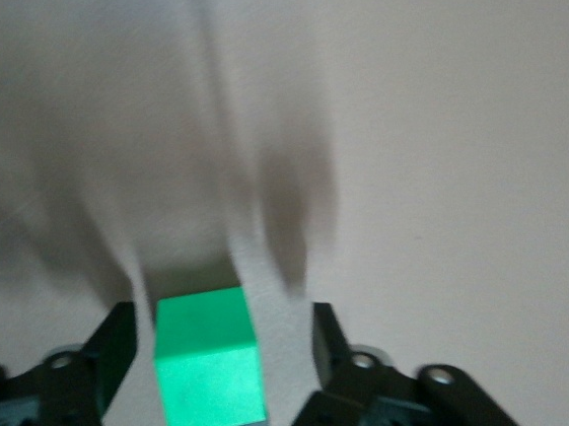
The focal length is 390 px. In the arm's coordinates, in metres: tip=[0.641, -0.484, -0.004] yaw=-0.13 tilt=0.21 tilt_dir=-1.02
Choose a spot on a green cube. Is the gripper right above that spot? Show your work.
Green cube: pixel (205, 356)
Where the gripper would land: (224, 335)
Offset right in the image: about -0.008 m
Offset up in the image: about 0.017 m (measured in the arm's xy plane; from this camera angle, the point appears below the landing spot)
Image right, in the arm's axes = (cos(yaw), sin(yaw)) = (cos(-0.13), sin(-0.13)) = (0.992, -0.130)
Image up, in the arm's axes = (-sin(yaw), cos(yaw)) = (0.130, 0.992)
Move = offset right * image right + offset up * image up = -0.008 * (0.992, -0.130) + 0.017 * (0.130, 0.992) = (-0.006, 0.018) m
New position = tip + move = (0.641, -0.484) + (-0.006, 0.018) = (0.635, -0.466) m
Distance to move = sqrt((-0.006)^2 + 0.018^2) = 0.019 m
Lined up (within 0.02 m)? 0.019 < 0.02, so yes
